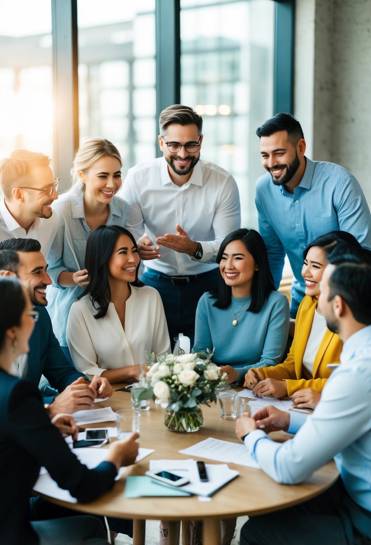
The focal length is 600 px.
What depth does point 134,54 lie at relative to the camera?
4406 millimetres

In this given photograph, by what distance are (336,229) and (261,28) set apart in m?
3.15

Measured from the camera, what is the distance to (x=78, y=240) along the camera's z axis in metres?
3.16

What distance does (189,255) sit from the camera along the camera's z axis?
10.9 feet

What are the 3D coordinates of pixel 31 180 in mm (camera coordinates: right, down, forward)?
(-714, -427, 2787)

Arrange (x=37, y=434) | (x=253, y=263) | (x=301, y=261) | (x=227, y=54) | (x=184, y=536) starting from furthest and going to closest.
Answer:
(x=227, y=54), (x=301, y=261), (x=253, y=263), (x=184, y=536), (x=37, y=434)

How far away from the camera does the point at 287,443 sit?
167 cm

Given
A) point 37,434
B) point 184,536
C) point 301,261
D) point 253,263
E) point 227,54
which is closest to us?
point 37,434

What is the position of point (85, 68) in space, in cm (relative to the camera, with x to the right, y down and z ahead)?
(-67, -136, 400)

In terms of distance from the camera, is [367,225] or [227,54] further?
[227,54]

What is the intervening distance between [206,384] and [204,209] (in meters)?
1.71

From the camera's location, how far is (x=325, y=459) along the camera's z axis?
163 cm

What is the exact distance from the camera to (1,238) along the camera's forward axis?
9.13ft

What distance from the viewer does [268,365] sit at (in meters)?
2.74

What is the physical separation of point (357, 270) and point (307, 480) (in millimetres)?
616

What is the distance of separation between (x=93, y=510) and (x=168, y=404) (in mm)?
553

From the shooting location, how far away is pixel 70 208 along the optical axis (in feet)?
10.3

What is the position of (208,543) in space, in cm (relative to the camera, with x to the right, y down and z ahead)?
(6, 75, 167)

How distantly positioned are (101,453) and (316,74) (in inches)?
183

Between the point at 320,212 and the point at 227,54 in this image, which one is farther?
the point at 227,54

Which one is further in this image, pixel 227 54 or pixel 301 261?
pixel 227 54

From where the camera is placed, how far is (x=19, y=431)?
153cm

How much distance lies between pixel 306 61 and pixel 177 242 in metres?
3.18
